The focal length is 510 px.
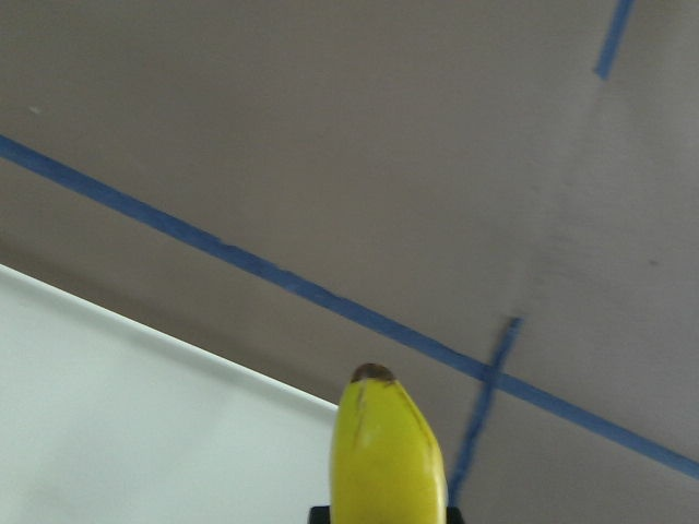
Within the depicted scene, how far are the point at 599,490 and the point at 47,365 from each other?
0.311m

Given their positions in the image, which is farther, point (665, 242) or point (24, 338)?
point (665, 242)

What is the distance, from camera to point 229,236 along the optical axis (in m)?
0.269

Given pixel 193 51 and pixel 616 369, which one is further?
pixel 616 369

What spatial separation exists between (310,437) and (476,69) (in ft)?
0.761

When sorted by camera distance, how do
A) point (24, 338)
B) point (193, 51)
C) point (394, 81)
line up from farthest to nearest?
point (394, 81) > point (193, 51) > point (24, 338)

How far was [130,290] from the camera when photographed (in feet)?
0.842

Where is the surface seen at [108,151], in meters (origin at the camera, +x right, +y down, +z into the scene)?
(-0.124, -0.058, 0.260)

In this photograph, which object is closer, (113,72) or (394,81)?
(113,72)

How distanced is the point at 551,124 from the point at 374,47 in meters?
0.118

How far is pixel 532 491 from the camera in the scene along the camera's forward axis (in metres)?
0.291

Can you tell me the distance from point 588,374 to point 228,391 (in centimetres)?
21.0

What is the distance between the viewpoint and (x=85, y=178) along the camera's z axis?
0.257 meters

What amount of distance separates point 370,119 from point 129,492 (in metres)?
0.232

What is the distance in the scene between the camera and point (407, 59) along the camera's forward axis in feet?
0.971

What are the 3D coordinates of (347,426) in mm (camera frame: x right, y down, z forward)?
(-1, 44, 138)

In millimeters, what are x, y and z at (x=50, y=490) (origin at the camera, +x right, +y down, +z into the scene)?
(-143, 108, 241)

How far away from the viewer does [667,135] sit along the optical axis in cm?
32.8

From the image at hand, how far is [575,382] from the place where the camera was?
0.302 meters

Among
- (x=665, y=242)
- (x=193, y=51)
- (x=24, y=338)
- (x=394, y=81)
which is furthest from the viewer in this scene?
(x=665, y=242)

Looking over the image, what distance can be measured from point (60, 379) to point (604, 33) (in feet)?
1.226

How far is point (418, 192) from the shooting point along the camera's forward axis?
0.291 meters

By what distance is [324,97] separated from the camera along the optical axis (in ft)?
0.933
